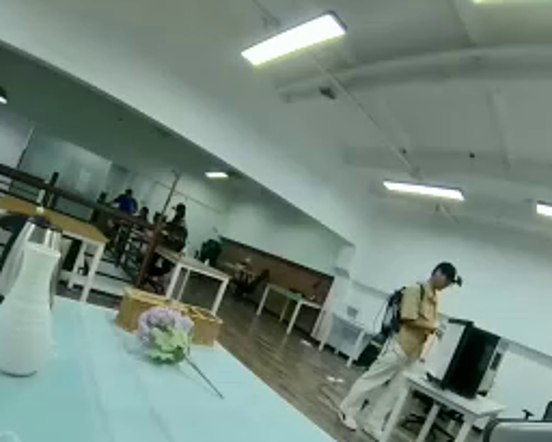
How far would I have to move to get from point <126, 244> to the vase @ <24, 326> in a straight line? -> roughly 485.3 cm
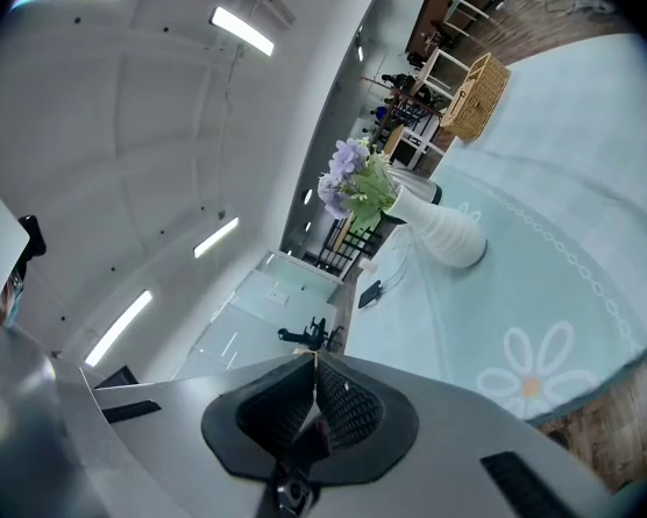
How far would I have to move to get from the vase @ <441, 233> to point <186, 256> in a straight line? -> roughly 417.1 cm
